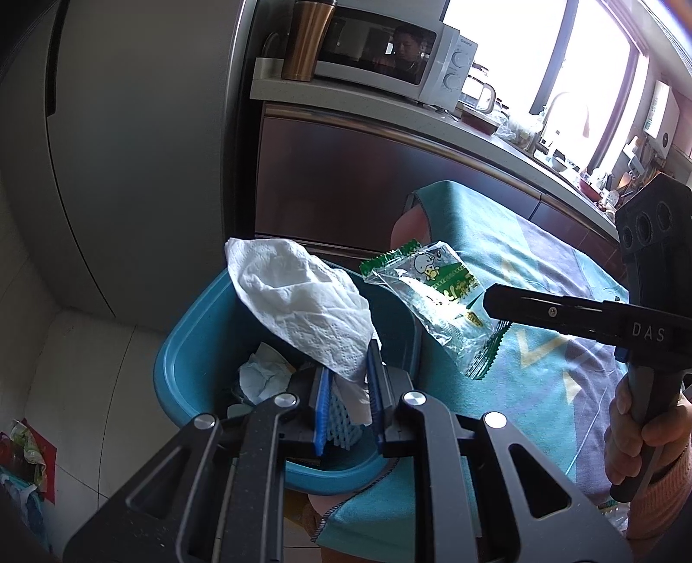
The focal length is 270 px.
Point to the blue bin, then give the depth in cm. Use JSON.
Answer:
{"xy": [186, 346], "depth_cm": 18.5}

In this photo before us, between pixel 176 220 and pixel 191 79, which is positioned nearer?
pixel 191 79

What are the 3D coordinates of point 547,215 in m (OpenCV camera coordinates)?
(0.583, -0.191, 0.601)

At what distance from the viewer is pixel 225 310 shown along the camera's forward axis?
0.782 feet

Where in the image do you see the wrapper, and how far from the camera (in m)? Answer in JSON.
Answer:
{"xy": [437, 298], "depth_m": 0.129}

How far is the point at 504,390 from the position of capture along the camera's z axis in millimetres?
152

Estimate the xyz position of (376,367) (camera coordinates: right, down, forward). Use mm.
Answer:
(11, 32, 96)

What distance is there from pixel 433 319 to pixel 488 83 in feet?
3.40

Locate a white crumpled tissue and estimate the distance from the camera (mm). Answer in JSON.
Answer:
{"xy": [299, 303], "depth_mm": 106}

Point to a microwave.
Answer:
(389,52)

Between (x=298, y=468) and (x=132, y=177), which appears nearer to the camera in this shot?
(x=298, y=468)

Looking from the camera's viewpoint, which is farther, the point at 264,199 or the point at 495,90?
the point at 495,90

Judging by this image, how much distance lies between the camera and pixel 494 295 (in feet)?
0.42

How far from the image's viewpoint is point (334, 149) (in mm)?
485

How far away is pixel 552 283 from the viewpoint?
0.906ft

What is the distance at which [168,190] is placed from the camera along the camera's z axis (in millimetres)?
409

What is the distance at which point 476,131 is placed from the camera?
0.58 meters

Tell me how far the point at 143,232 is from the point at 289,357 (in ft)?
1.48

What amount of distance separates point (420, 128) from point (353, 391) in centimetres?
50.9

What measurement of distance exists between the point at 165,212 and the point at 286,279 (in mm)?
501

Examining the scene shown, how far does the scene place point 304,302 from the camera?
4.19 inches

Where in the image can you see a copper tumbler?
(307, 39)

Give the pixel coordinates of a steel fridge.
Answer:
[129, 151]
